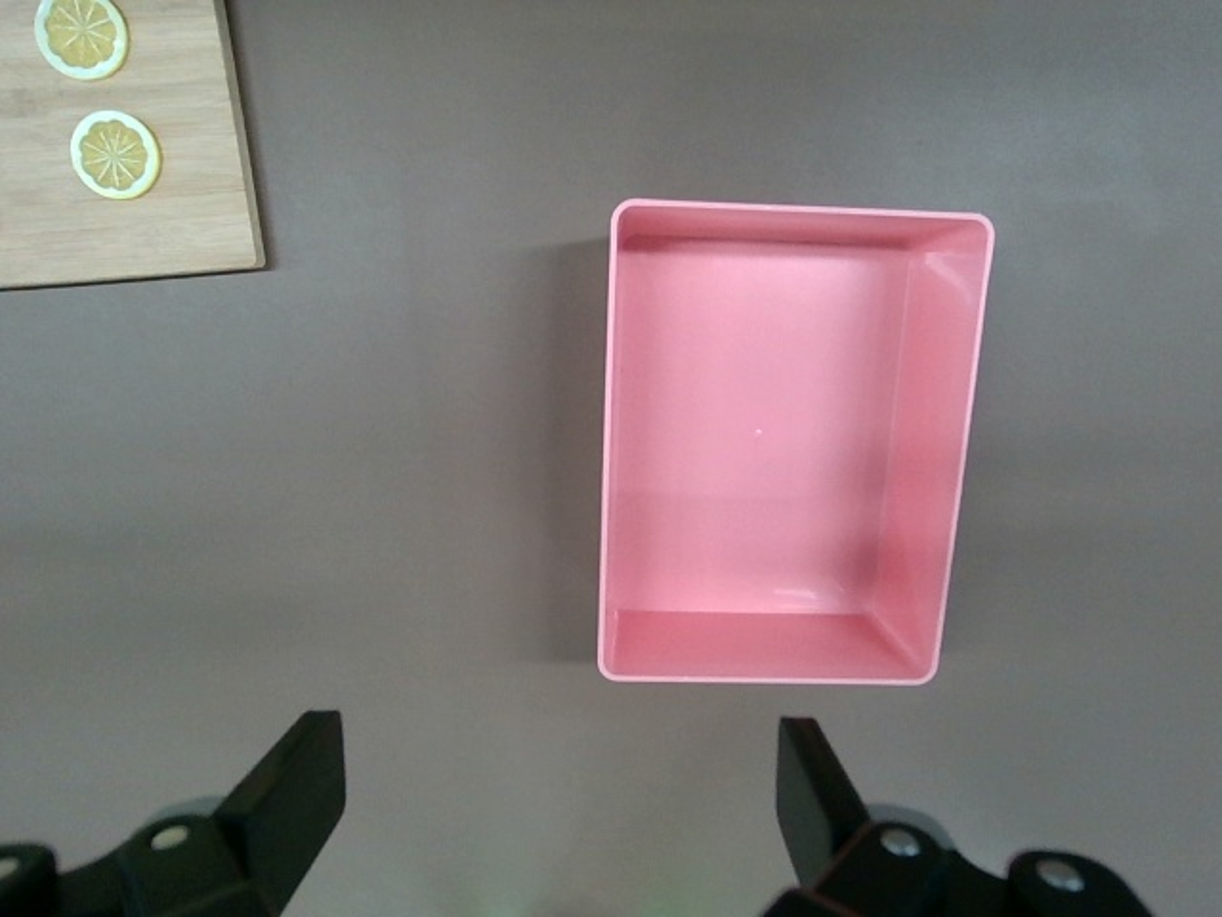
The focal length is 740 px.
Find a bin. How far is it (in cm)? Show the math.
Position in the image: (936, 459)
Edge pixels: (781, 682), (802, 207)
Apparent size = sqrt((802 - 781)^2 + (682 - 207)^2) = 475 px
Physical size ≈ 32.2 cm
Distance = focal length * physical size / apparent size = 740 * 32.2 / 475 = 50.2 cm
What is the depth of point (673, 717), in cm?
63.0
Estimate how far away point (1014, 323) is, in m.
0.569
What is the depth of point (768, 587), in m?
0.610
